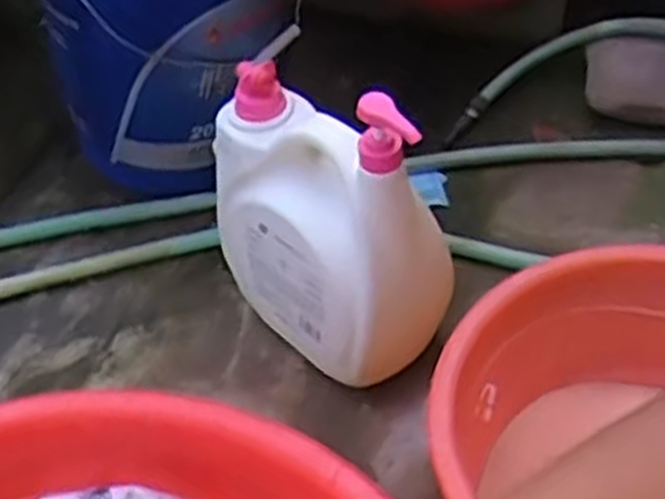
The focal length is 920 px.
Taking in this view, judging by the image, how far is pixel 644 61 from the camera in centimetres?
111.5

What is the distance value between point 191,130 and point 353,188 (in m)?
0.327

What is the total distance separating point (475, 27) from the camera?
4.040 ft

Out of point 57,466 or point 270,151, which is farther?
point 270,151

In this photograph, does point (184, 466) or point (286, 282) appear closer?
point (184, 466)

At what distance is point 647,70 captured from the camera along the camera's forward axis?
3.656 feet

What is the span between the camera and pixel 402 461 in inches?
33.36

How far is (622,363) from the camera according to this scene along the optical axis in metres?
0.875

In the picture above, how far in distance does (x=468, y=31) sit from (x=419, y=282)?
533 mm

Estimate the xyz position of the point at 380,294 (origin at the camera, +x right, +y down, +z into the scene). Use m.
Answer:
(0.041, 0.038, 0.792)

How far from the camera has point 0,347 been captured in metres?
0.982

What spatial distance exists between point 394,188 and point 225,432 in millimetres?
231

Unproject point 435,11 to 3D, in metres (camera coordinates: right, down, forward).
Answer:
(0.137, -0.317, 1.234)

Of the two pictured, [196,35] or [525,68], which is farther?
[525,68]

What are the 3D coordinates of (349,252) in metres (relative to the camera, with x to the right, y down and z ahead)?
(0.014, 0.002, 0.779)

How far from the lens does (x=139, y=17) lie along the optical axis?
91.3cm

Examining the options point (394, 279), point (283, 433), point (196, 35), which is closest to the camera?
point (283, 433)

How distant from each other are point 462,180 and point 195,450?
0.518 meters

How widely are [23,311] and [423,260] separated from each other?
1.518 ft

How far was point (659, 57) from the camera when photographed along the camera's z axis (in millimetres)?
1114

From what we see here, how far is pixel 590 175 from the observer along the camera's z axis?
3.504 feet

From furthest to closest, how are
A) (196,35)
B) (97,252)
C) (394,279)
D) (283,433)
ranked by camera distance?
(97,252)
(196,35)
(394,279)
(283,433)

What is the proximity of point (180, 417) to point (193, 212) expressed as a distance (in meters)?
0.420
